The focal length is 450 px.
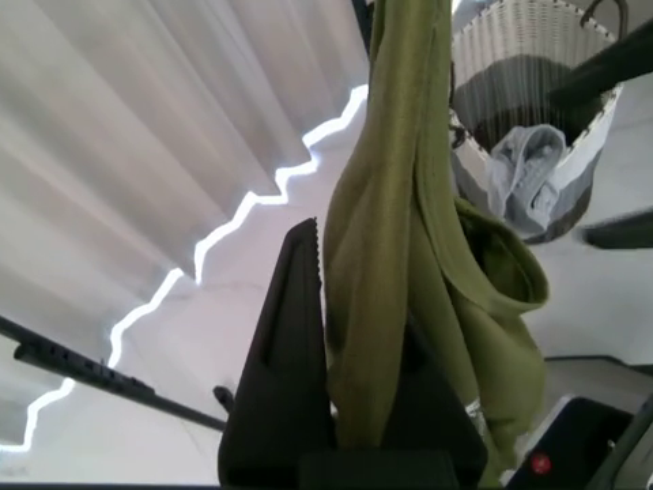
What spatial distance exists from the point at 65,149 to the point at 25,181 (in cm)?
13.1

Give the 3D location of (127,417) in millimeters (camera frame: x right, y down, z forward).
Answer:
(-626, 543, 1329)

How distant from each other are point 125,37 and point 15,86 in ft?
0.942

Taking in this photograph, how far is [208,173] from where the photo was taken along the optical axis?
145.1 centimetres

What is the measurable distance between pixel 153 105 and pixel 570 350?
122.2cm

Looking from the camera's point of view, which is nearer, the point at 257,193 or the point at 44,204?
the point at 44,204

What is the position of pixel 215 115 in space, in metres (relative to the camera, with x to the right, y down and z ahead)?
(-0.340, -0.398, 1.330)

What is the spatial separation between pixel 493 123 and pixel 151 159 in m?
0.990

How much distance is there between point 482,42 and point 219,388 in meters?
1.155

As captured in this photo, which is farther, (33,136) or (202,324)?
(202,324)

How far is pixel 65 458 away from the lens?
1314 mm

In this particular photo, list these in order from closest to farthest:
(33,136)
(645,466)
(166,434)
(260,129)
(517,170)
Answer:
1. (645,466)
2. (517,170)
3. (33,136)
4. (166,434)
5. (260,129)

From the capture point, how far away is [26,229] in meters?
1.119

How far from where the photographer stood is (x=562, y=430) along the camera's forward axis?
76.0cm

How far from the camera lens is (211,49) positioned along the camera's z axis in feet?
4.037

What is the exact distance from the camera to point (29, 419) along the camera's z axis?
1416 millimetres

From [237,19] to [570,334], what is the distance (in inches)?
46.79

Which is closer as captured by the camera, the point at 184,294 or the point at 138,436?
the point at 138,436

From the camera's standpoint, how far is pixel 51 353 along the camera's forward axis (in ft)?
1.979

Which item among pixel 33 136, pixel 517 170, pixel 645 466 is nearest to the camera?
pixel 645 466

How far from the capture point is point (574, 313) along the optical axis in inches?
42.73

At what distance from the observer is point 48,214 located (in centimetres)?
114.1

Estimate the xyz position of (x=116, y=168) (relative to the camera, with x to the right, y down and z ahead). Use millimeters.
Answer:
(-602, -221, 1217)
